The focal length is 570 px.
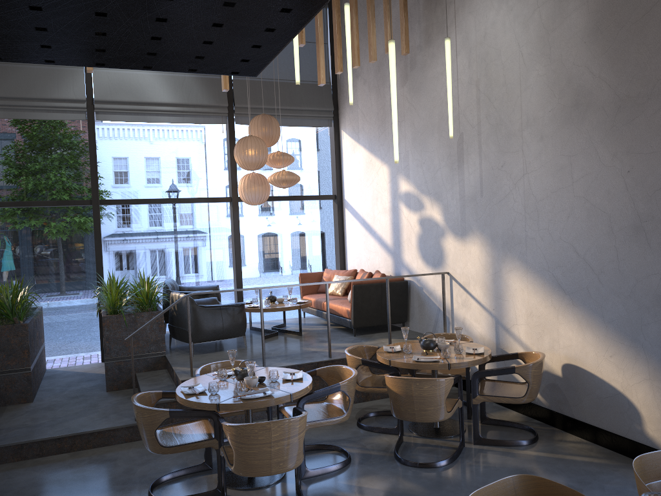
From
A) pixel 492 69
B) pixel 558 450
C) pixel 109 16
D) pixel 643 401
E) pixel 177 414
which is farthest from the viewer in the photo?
pixel 492 69

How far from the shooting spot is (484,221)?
6.28 m

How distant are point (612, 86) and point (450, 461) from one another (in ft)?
11.0

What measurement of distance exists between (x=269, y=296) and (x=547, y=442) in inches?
169

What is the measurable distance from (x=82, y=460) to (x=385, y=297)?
4.11 metres

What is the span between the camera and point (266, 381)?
15.4 ft

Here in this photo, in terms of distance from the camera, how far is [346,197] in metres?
9.68

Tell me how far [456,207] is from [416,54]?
2.16 meters

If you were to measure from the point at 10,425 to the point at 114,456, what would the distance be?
1.29m

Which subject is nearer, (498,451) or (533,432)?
(498,451)

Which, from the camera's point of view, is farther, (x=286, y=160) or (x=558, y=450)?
(x=286, y=160)

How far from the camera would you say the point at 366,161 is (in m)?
8.92

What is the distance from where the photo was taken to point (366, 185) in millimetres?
8960

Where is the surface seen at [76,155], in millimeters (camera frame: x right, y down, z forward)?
(-9573, -3491, 21574)

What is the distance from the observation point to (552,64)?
5.24m

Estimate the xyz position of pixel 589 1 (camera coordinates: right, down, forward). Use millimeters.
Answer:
(2178, -2075, 4823)

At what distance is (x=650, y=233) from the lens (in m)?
4.40

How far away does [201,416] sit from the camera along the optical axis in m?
4.24

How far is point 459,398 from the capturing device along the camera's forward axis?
5.00m

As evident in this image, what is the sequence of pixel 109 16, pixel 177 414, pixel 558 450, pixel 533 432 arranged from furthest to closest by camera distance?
1. pixel 533 432
2. pixel 558 450
3. pixel 177 414
4. pixel 109 16

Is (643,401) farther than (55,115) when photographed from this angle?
No

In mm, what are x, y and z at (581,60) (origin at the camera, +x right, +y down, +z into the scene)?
(2160, -1615, 4931)

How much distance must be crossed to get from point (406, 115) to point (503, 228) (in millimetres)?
2467
